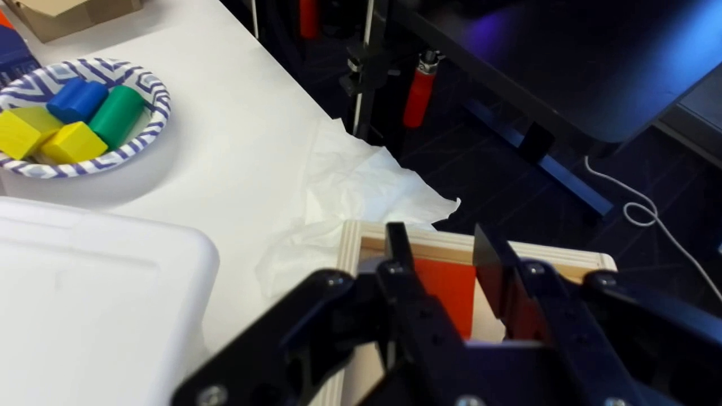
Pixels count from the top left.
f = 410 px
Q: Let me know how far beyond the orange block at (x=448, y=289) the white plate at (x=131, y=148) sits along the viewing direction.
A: 18.5 centimetres
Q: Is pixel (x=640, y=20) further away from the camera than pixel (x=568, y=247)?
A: no
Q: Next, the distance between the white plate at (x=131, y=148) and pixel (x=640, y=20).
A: 44.2 centimetres
